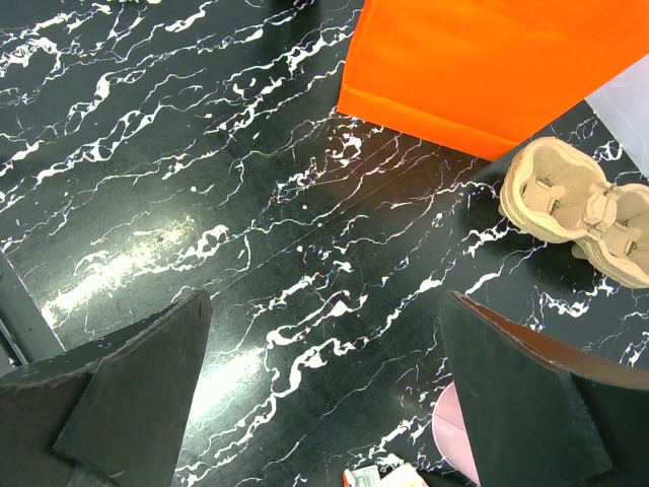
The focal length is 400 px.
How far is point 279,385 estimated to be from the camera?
421mm

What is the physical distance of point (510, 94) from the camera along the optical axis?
1.218 ft

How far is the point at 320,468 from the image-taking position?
1.351 ft

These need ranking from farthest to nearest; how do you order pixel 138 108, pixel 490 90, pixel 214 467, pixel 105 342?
pixel 138 108
pixel 214 467
pixel 490 90
pixel 105 342

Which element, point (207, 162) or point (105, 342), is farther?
point (207, 162)

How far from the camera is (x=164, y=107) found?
1.500ft

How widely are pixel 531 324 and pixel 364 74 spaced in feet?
1.135

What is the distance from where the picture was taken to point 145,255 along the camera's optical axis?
42.5 centimetres

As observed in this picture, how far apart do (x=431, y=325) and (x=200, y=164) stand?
321 millimetres

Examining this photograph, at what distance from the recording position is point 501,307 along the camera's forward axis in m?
0.472

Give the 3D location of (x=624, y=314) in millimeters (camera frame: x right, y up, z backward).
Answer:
(372, -83, -494)

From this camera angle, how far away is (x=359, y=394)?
431 mm

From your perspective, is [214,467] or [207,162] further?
[207,162]

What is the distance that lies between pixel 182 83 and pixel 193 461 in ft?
1.363

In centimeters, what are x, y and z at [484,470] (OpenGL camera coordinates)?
(4.3, -6.1, -10.8)

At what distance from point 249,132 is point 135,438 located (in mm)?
418

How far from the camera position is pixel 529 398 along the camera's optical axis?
3.28 inches
